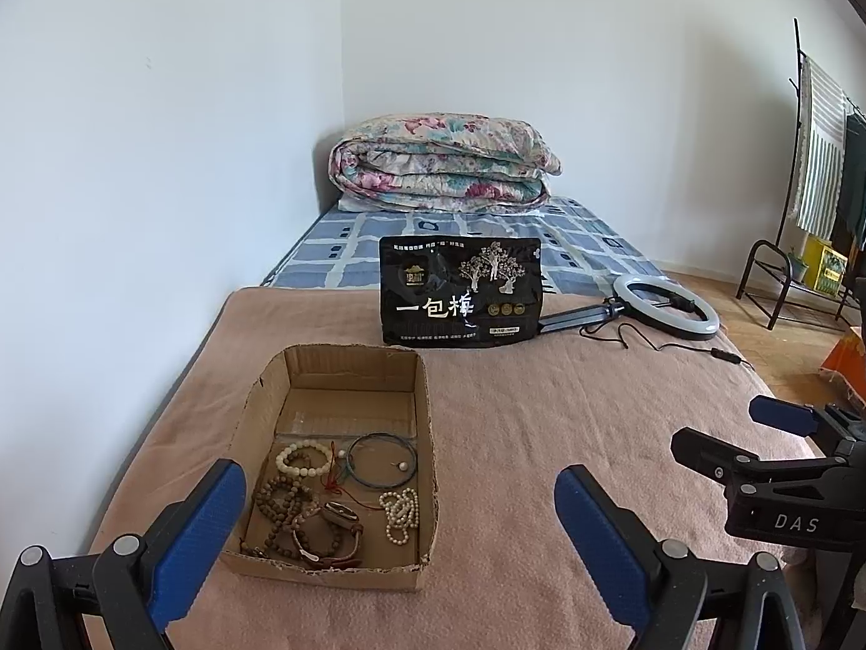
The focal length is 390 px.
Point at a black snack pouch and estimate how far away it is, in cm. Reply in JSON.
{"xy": [460, 291], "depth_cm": 52.9}
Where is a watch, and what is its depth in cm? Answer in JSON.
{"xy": [340, 516], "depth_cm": 30.0}
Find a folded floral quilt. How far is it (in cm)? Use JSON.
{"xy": [438, 162], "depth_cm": 109.6}
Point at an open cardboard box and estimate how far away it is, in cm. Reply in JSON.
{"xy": [270, 403], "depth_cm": 40.7}
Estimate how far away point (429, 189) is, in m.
1.131
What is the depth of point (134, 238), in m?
0.384
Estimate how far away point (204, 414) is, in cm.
43.0
